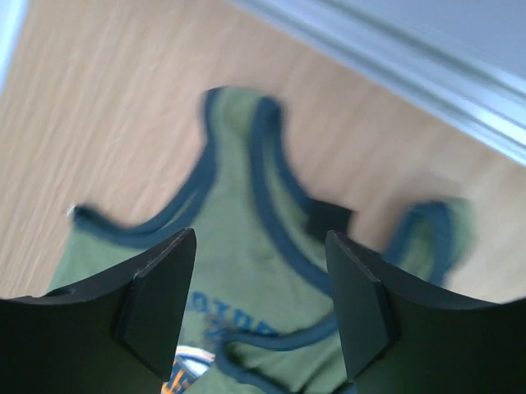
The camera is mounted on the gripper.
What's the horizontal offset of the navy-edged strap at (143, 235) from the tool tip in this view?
Best guess: 13.0 centimetres left.
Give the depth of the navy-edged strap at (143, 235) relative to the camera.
Its depth is about 35.2 centimetres.
